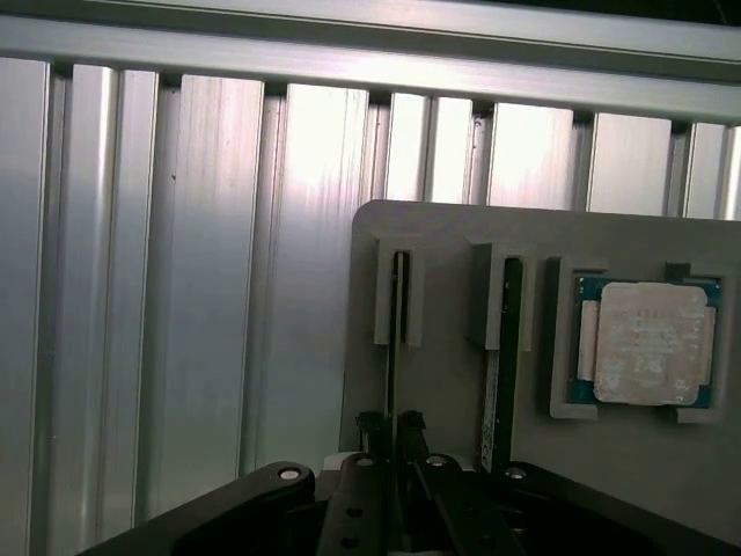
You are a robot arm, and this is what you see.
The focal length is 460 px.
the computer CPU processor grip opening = 49 millimetres
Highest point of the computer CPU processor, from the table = 21 millimetres
